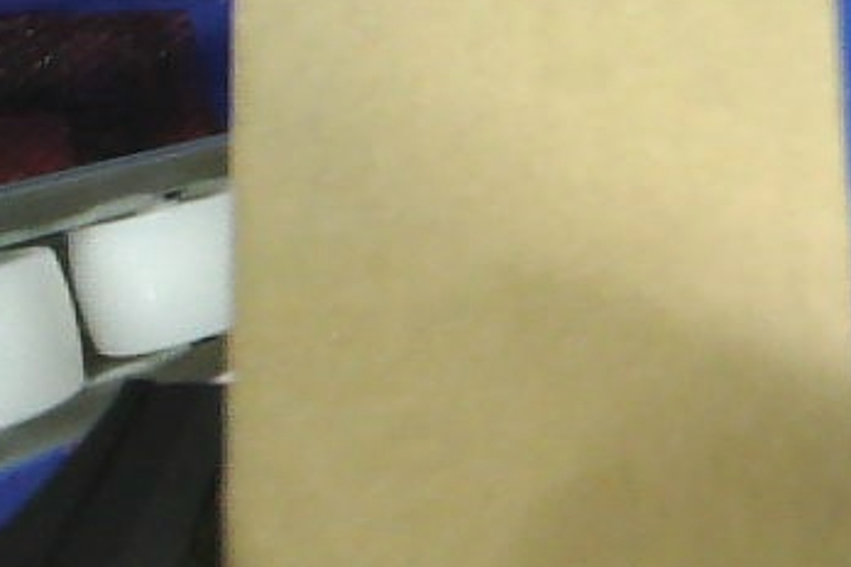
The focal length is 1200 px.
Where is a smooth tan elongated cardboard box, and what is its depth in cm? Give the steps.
Pixel: (551, 502)
Endpoints: (235, 166), (844, 166)
Apparent size = 844 - 235 = 609 px
Physical size: about 4.9 cm
Depth = focal length * physical size / apparent size = 1200 * 4.9 / 609 = 9.7 cm
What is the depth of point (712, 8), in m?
0.10
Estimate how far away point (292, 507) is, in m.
0.09
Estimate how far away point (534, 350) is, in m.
0.10
